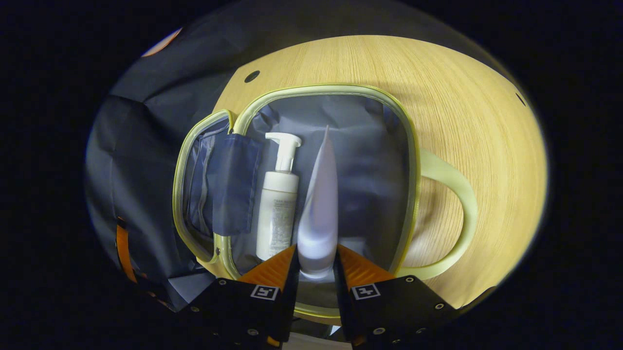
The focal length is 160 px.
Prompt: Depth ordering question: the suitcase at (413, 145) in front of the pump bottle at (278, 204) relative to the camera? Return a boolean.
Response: True

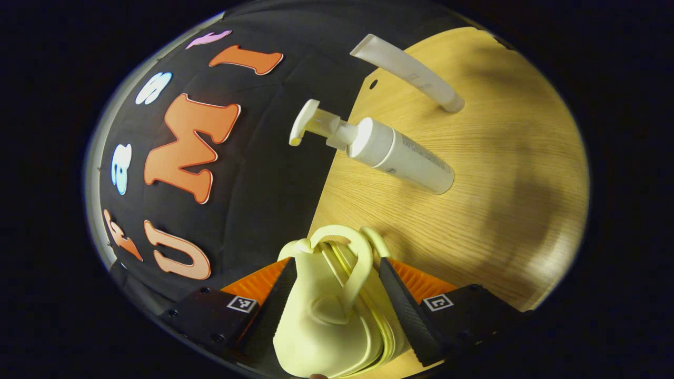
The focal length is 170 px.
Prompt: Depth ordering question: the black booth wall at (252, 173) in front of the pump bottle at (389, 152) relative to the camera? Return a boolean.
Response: False

